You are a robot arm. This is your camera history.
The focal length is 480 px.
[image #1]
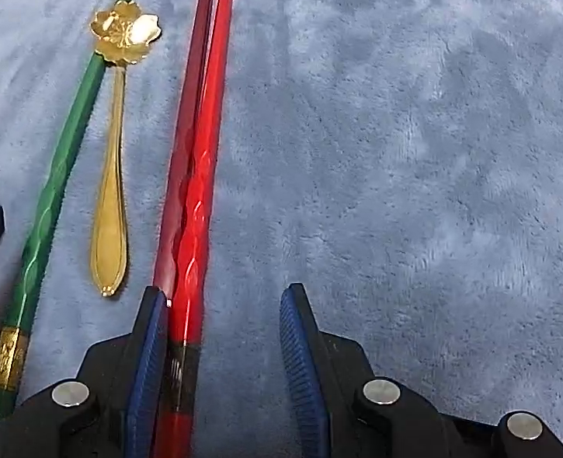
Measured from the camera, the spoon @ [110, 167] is 153 mm away.
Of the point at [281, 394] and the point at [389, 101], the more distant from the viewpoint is the point at [389, 101].
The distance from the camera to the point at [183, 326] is 126 mm.
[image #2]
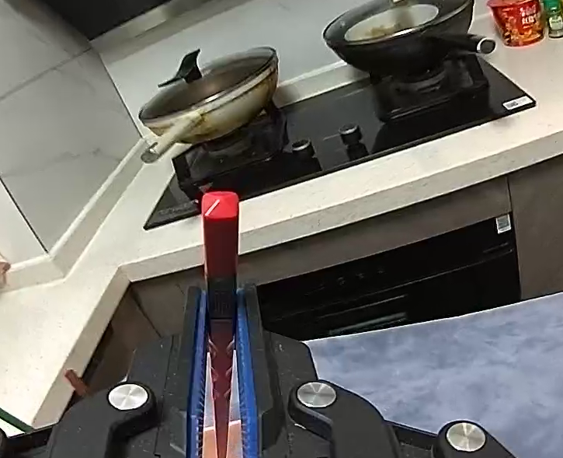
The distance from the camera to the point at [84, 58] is 1136 mm.
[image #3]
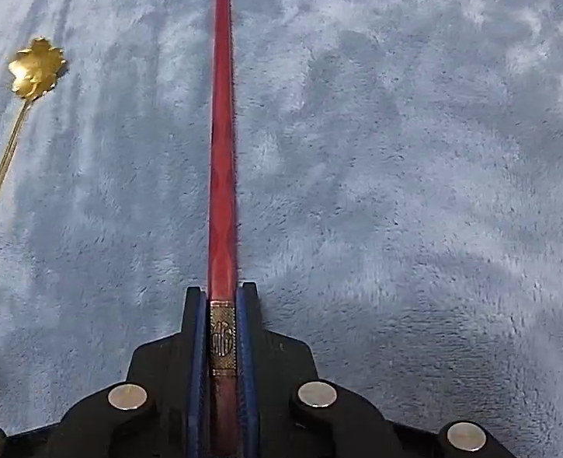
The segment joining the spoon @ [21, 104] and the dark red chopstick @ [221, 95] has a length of 93 mm.
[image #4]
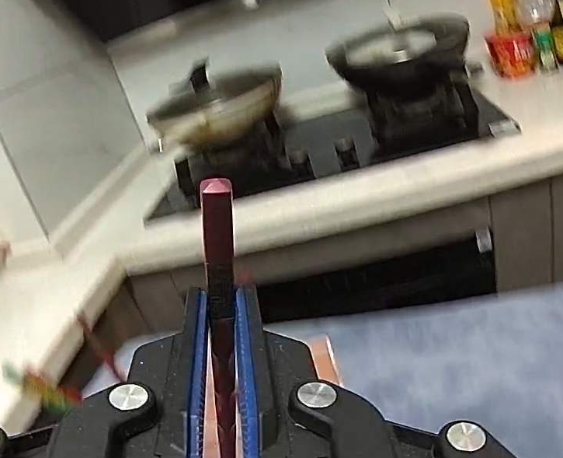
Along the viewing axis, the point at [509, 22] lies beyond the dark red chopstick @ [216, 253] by 978 mm.
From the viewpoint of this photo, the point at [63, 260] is 902 mm away.
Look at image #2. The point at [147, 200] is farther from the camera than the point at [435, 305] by 193 mm.
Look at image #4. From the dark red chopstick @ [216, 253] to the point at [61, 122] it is 1035 mm.
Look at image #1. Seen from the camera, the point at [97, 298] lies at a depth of 135 mm.
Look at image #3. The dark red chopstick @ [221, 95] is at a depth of 163 mm.
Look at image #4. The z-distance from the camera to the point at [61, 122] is 993 mm.
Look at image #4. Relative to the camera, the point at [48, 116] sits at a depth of 943 mm.
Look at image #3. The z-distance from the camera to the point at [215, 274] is 131 mm.
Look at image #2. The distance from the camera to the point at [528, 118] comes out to 703 mm.
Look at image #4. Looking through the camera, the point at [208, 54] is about 1251 mm away.
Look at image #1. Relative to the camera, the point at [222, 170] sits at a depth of 150 mm.
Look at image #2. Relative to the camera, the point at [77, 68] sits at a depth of 1090 mm.
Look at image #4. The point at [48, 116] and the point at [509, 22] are 1174 mm apart.
